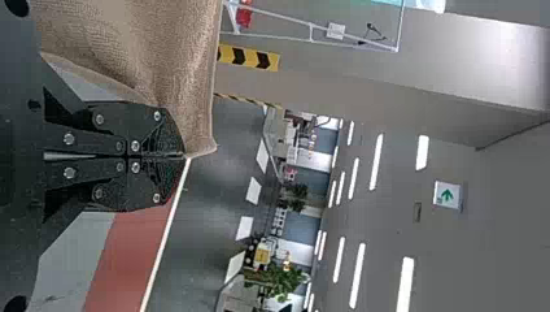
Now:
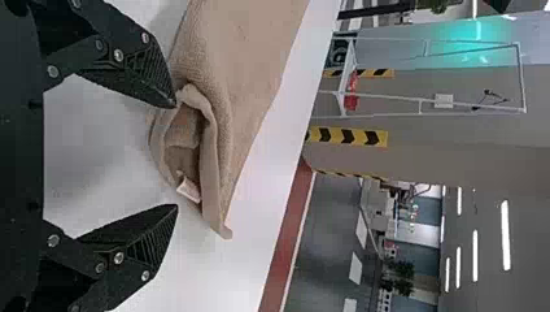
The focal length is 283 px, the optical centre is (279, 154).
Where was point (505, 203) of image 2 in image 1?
[381, 136]
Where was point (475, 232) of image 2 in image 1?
[357, 159]
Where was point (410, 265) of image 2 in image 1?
[305, 187]
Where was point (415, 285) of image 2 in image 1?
[307, 203]
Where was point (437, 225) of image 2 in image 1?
[331, 153]
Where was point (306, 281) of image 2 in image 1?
[198, 202]
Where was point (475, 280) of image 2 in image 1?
[350, 198]
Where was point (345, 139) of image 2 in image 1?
[236, 59]
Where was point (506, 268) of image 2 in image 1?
[372, 188]
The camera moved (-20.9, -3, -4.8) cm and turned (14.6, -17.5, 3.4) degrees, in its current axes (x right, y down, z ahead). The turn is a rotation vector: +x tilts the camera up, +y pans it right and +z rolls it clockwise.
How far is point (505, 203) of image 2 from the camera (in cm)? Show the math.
Match in image 1: (381, 136)
Lens distortion: small
Without the rotation = (381, 136) rotated by (-14.6, 17.5, -3.4) degrees = (498, 203)
Shift in x = 498 - 505 = -7 px, too small to triangulate
Estimated depth ≈ 527.1 cm
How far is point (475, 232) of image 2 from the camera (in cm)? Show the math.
Match in image 1: (357, 159)
Lens distortion: small
Without the rotation = (357, 159) rotated by (-14.6, 17.5, -3.4) degrees = (471, 232)
Shift in x = 471 - 475 = -4 px, too small to triangulate
Estimated depth ≈ 723.7 cm
